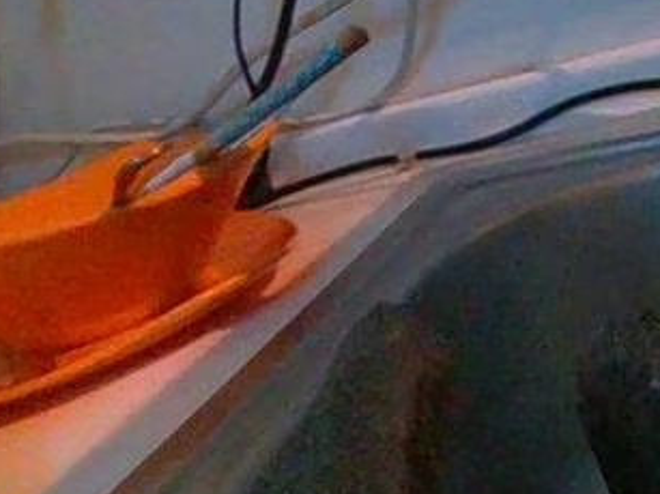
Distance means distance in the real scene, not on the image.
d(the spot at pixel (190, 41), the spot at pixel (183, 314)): 0.267 metres
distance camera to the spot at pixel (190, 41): 0.566 metres
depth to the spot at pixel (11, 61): 0.641 metres
